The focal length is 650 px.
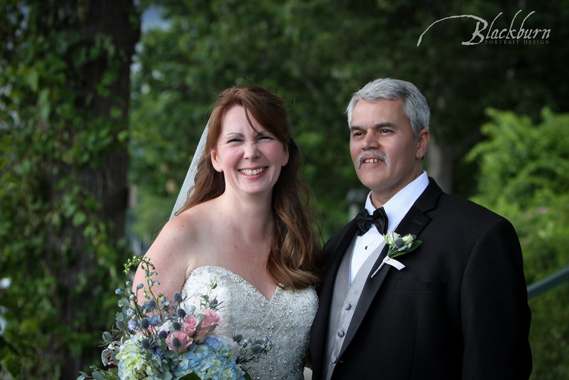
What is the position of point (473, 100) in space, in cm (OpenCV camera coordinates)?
(386, -183, 1327)

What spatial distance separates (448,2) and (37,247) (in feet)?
30.6

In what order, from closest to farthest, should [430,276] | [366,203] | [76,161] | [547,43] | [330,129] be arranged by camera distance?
[430,276] → [366,203] → [76,161] → [547,43] → [330,129]

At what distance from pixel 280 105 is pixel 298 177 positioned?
0.47 metres

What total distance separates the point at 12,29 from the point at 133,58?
0.82 m

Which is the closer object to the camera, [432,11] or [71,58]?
[71,58]

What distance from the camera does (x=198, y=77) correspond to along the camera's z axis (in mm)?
13438

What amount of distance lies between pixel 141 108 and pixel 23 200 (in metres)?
8.38

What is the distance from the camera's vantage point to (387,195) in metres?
3.04

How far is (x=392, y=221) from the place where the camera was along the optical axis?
2979 mm

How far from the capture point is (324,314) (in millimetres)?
2979

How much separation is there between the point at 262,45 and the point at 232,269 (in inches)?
405

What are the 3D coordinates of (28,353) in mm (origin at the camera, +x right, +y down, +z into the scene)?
(-1643, 1047, 4168)

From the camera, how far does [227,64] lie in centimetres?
1338

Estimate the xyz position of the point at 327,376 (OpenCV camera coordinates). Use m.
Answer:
(0.19, 0.84, 2.91)

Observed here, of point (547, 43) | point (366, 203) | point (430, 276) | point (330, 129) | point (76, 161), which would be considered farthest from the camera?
point (330, 129)

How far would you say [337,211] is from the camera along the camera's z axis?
17.2 m

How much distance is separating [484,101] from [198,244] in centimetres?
1076

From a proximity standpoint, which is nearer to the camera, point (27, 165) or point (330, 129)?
point (27, 165)

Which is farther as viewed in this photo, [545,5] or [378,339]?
[545,5]

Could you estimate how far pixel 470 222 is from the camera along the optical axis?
106 inches

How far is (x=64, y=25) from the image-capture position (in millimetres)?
4410

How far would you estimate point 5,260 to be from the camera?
4320 mm
